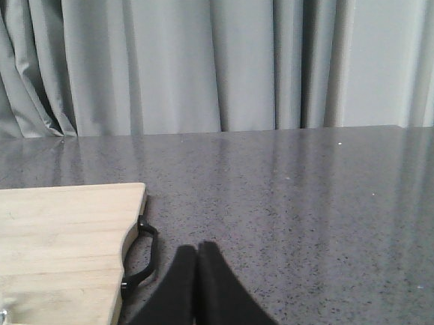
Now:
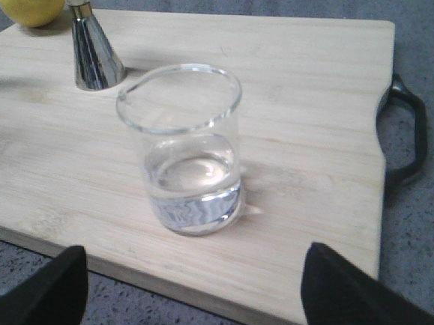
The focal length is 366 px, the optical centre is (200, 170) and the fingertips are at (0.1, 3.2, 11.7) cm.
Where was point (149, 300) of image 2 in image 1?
out of view
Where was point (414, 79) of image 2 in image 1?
[160, 217]
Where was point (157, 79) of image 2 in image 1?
out of view
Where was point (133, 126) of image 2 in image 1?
out of view
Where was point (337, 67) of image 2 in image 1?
[101, 215]
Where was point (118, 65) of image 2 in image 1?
out of view
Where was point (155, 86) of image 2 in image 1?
out of view
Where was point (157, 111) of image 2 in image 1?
out of view
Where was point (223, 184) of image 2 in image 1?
out of view
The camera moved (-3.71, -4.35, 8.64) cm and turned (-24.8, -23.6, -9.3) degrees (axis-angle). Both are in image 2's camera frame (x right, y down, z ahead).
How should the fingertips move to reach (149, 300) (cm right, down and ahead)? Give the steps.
In image 1: out of view, so can't triangulate
Estimated depth: about 16.4 cm
Right of the camera = (x - centre x) * depth / focal length = (149 - 200) * 16.4 / 366 = -2.3 cm
Down from the camera = (y - centre y) * depth / focal length = (300 - 170) * 16.4 / 366 = 5.8 cm
From the fingertips = (right, down, depth) - fingertips = (-2.3, 5.8, 16.4) - (0.1, 3.2, 11.7) = (-2.4, 2.6, 4.7) cm
If I closed now, would that point be between the fingertips? no
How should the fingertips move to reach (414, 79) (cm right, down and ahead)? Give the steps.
In image 1: (160, 217)
Lens distortion: small
With the camera's turn undone = (160, 217) rotated by (24.8, 23.6, 9.3) degrees = (324, 57)
Parallax in x = 324 - 414 = -90 px
Pixels from centre = 324 - 200 = 124 px
Depth = (focal length * move right - pixels from centre * move ahead) / parallax = (366 * (-3.71) - 124 * 8.64) / (-90) = (-1357.86 - 1071.36) / (-90) = -2429.22 / (-90) = 27.0 cm
Right of the camera: about 15.6 cm
Down from the camera: about -6.6 cm
From the fingertips = (right, down, depth) - fingertips = (15.6, -6.6, 27.0) - (0.1, 3.2, 11.7) = (15.5, -9.8, 15.3) cm
If I closed now, would that point be between the fingertips? no
